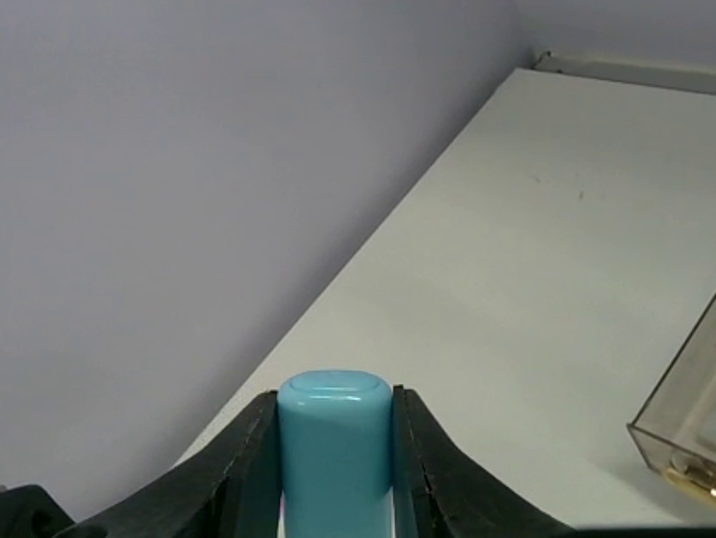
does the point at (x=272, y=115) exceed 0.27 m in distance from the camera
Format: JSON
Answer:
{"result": true}
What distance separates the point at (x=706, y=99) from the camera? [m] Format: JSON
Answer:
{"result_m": 0.601}
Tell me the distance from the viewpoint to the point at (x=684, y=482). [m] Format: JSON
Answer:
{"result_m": 0.370}
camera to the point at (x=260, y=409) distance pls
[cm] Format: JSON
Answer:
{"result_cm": 13.0}
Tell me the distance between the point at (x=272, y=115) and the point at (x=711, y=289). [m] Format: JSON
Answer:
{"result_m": 0.397}
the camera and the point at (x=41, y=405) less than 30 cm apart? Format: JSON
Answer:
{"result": false}
